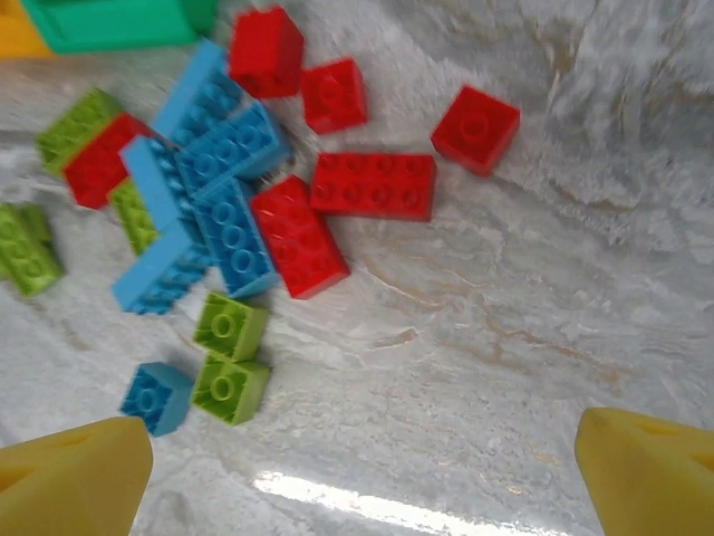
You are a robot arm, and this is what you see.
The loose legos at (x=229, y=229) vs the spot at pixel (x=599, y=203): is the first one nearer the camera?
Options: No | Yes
No
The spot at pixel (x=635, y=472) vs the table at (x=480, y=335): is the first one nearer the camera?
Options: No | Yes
Yes
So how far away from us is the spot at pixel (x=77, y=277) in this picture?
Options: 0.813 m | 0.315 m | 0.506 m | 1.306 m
0.315 m
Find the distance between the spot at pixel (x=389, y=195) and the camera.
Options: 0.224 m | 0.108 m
0.224 m
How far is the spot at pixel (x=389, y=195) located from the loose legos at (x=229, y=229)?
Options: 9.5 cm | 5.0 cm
9.5 cm
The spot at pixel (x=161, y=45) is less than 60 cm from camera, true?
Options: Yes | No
Yes
